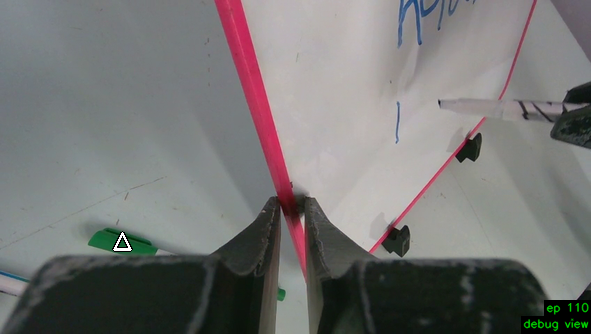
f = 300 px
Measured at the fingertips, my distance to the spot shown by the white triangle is 0.136 meters.
